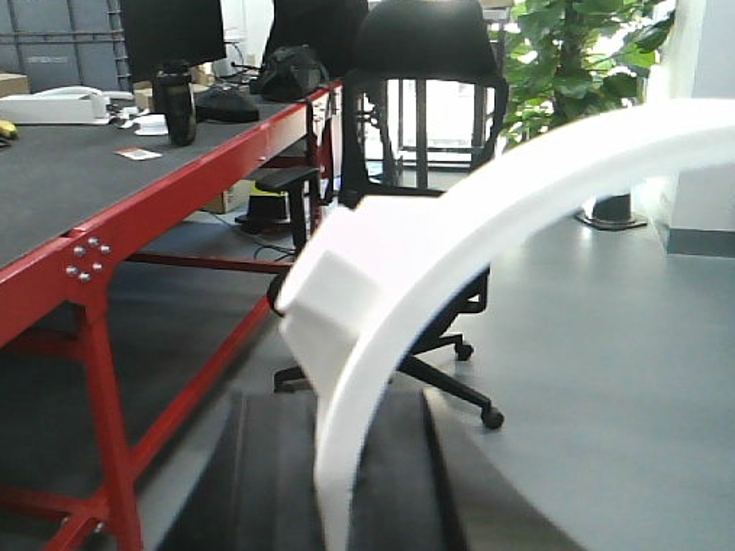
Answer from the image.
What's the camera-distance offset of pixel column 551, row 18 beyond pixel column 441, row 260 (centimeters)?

That's about 285 cm.

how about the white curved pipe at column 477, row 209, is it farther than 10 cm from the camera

No

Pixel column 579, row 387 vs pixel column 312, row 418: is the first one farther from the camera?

Yes

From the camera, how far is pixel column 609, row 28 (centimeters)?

294 cm.

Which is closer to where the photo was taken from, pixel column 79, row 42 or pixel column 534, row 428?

The nearer one is pixel column 534, row 428.

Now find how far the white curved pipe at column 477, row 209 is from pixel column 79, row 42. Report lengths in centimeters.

About 249 cm, straight-line.

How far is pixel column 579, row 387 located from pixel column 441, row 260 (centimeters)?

They're about 207 cm apart.

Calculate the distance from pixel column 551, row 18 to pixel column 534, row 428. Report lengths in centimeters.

Around 180 cm, point to point.

